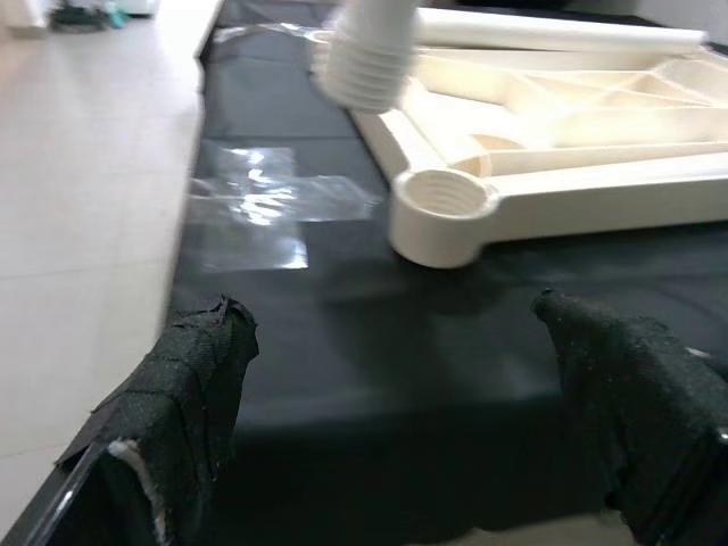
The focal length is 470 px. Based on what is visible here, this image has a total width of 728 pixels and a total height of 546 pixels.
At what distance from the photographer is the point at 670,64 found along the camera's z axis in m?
0.517

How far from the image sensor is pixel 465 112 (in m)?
0.405

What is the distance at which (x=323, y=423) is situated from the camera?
173mm

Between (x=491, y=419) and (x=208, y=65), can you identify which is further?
(x=208, y=65)

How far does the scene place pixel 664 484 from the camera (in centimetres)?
6.4

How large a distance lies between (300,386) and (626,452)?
0.125 m

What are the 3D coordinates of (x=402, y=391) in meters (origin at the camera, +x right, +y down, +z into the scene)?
(0.015, 0.047, 0.182)

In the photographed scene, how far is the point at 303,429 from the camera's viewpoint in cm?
17.1

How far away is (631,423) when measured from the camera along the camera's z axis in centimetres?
7.1

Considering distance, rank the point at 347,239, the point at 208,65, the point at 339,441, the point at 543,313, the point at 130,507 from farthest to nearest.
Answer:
the point at 208,65 > the point at 347,239 > the point at 339,441 > the point at 543,313 > the point at 130,507

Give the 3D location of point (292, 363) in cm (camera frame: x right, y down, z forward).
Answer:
(-2.8, 3.6, 18.5)

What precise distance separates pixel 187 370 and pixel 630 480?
0.235 ft

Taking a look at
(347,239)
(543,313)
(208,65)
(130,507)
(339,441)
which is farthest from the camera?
(208,65)

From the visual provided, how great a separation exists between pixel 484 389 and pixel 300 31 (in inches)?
21.16

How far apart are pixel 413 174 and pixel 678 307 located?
0.501 ft

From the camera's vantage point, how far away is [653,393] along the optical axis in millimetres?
67

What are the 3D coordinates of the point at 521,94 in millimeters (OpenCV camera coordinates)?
(144, -162, 414)

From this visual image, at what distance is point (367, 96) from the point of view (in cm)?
23.5

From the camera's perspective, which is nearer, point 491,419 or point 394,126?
point 491,419

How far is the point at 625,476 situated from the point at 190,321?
78mm

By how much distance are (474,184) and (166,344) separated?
7.43 inches

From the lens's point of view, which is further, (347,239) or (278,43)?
(278,43)

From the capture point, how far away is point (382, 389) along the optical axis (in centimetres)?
18.1
